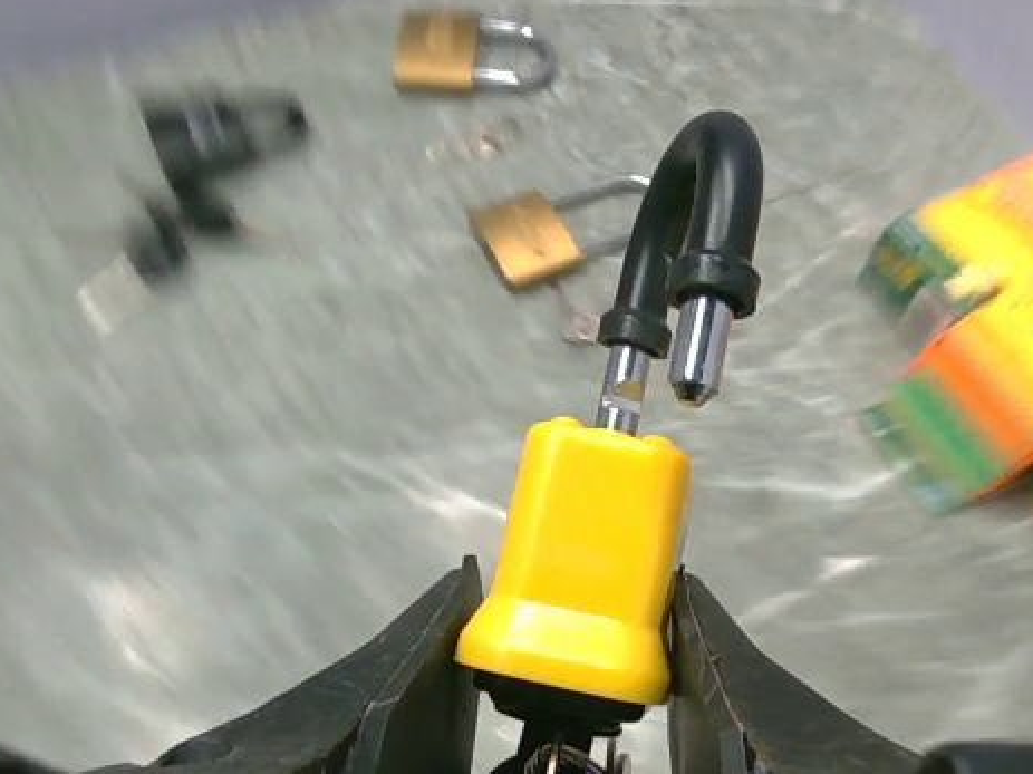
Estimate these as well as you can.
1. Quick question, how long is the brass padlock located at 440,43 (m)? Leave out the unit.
0.103
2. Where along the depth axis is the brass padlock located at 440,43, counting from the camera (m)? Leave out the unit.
0.563
